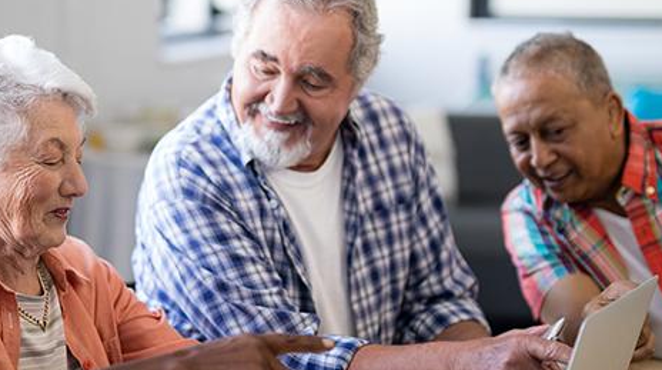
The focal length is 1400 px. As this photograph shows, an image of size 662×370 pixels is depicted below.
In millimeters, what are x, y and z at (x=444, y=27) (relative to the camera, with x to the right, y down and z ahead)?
(658, -913, 8213)

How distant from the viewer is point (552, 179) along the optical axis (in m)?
2.55

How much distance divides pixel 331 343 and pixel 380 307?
0.90m

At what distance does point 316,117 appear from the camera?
7.76ft

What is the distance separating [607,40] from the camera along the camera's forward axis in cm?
799

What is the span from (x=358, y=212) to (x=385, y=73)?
5926mm

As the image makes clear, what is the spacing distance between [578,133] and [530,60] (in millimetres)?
157

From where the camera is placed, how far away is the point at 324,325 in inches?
96.2

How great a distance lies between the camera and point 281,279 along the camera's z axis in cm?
234

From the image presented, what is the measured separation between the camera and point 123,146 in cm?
496

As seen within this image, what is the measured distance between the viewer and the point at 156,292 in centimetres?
233

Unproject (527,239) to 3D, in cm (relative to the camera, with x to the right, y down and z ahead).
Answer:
(37, 10, 264)

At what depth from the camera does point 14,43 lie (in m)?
1.98

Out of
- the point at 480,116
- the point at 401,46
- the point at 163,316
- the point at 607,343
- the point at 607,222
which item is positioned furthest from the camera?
the point at 401,46

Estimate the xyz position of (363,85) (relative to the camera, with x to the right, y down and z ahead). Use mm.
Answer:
(56, -176, 2472)

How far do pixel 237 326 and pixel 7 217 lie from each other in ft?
1.50

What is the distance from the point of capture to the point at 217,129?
2377mm

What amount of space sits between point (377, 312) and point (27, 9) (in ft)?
8.63

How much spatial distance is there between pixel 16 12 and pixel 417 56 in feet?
12.9

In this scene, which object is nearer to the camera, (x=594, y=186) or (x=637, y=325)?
(x=637, y=325)

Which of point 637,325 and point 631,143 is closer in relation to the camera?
point 637,325

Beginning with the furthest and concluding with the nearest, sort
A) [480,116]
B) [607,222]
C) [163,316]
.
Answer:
[480,116] → [607,222] → [163,316]

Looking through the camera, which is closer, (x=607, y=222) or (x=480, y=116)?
(x=607, y=222)
